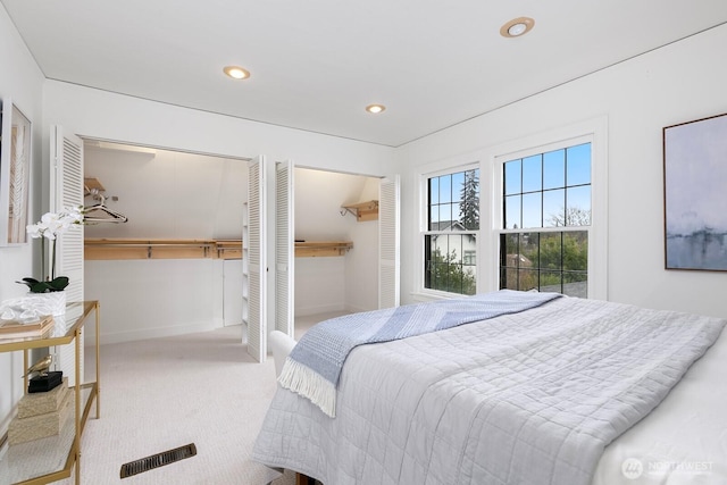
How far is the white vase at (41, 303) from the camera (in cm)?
162.8
